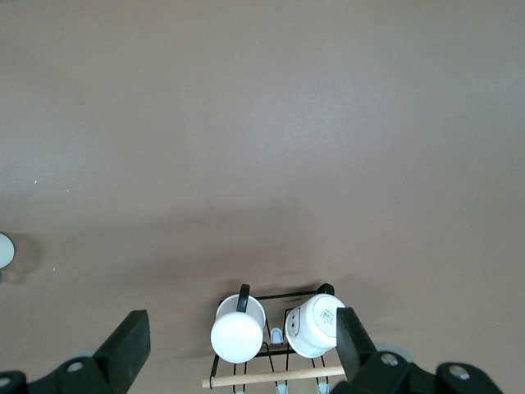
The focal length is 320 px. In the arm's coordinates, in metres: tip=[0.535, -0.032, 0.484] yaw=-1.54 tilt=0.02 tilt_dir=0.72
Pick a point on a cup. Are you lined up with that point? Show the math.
Cup: pixel (241, 316)
Going straight down, the gripper lands at: (259, 203)
Error right in the image ~ -0.029 m
Error up in the image ~ -0.169 m
Image right, in the arm's axes = (cos(yaw), sin(yaw)) = (cos(-1.54), sin(-1.54)) = (0.031, -1.000)
Image up, in the arm's axes = (-sin(yaw), cos(yaw)) = (1.000, 0.031)
Move = error right * image right + error up * image up = -0.029 * (0.031, -1.000) + (-0.169) * (1.000, 0.031) = (-0.170, 0.024) m
Target = tip + move = (0.535, -0.032) + (-0.170, 0.024) = (0.365, -0.008) m
Distance to move = sqrt((-0.170)**2 + 0.024**2) = 0.172 m
Lined up (within 0.02 m)? 0.172 >= 0.02, so no
